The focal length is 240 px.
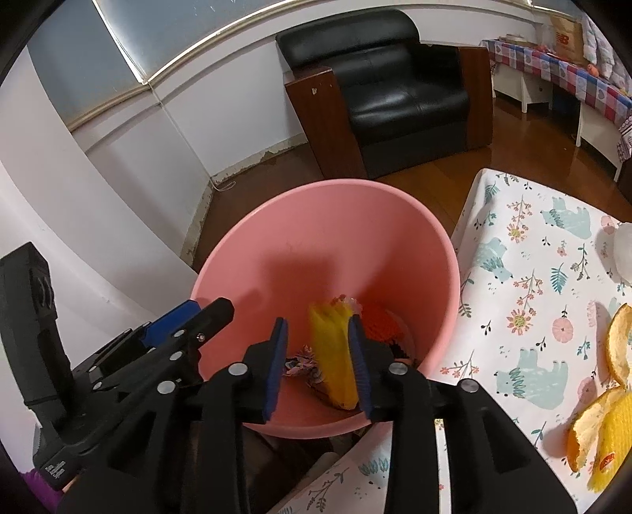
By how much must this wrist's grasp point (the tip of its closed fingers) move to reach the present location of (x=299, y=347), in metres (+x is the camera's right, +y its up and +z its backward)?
(-0.026, -0.087, -0.203)

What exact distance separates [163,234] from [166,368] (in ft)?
4.016

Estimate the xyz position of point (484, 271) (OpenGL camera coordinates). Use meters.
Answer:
(0.128, -0.008, -0.154)

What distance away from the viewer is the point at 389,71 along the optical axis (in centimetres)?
95.8

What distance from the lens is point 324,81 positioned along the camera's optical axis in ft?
2.218

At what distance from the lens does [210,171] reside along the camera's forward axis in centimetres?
163.2

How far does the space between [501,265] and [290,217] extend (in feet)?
0.698

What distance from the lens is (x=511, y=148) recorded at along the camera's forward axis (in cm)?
87.1

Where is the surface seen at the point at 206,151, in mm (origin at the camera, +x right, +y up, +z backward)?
(-796, 787, -1494)

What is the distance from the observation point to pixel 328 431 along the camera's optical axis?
10.7 cm

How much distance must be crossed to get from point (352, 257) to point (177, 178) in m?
1.398

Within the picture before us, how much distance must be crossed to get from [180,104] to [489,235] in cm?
177.1

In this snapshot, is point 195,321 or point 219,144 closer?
point 195,321

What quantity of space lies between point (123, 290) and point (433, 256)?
0.758 m

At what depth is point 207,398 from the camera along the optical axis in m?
0.061

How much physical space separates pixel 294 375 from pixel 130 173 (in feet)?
3.926

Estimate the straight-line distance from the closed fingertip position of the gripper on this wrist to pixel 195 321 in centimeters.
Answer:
7.6

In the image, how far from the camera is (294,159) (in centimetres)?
146.2

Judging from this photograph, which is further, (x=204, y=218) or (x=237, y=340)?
(x=204, y=218)

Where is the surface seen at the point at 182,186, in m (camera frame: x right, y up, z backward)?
(-0.830, 0.461, -1.290)

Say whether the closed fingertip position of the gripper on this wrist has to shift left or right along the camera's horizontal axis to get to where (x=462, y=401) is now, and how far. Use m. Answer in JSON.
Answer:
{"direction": "right", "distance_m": 0.046}

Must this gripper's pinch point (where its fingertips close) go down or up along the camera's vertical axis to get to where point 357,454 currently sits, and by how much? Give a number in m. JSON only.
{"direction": "down", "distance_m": 0.094}

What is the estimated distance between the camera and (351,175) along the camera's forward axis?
1002 mm

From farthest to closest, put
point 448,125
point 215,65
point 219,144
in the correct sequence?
point 219,144 > point 215,65 > point 448,125

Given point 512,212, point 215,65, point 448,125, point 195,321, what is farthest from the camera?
point 215,65

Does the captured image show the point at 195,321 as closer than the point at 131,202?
Yes

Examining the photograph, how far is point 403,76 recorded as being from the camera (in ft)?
3.095
